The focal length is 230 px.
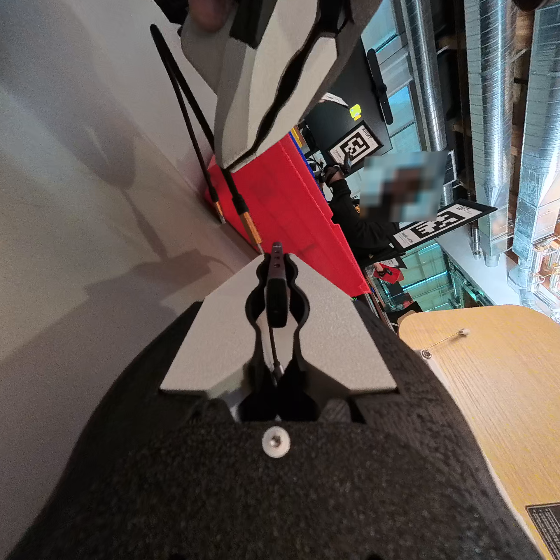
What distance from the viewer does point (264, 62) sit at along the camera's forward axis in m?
0.105

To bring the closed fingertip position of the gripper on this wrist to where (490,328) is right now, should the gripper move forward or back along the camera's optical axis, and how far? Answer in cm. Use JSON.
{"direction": "forward", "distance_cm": 19.4}

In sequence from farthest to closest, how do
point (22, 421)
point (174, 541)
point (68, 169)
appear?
point (68, 169) > point (22, 421) > point (174, 541)

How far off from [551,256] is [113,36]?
5.374 meters

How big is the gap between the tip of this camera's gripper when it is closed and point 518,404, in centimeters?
35.2

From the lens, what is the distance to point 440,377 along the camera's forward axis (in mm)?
282

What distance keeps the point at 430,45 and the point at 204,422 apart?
529.9 cm

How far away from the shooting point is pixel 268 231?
0.976 feet

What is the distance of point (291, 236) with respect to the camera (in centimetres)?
30.2

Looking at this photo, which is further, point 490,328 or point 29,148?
point 490,328

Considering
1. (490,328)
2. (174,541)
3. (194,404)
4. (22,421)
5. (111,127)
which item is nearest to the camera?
(174,541)

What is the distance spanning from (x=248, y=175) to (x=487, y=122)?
417.5cm

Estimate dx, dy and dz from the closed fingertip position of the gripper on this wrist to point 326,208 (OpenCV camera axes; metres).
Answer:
(0.100, -0.138, 0.349)

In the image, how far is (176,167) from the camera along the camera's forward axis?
9.70 inches

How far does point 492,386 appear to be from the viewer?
0.965 ft

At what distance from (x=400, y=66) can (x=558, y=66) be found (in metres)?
2.544

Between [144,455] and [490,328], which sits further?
[490,328]

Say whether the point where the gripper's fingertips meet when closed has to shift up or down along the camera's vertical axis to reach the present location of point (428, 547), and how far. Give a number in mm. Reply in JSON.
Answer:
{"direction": "down", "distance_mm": 57}

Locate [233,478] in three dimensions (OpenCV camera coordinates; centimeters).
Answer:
(-0.9, 3.7, 4.4)

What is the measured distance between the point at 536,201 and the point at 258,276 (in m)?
4.359

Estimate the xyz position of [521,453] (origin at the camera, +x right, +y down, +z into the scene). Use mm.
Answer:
(255, 183, 249)

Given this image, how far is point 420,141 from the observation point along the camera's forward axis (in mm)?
4957

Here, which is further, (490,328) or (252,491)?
(490,328)

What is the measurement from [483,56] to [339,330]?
4.024 meters

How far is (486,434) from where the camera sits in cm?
26.1

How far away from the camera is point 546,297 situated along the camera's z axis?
373.8 centimetres

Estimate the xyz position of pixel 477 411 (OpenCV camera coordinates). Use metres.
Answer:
(0.233, 0.154, 0.276)
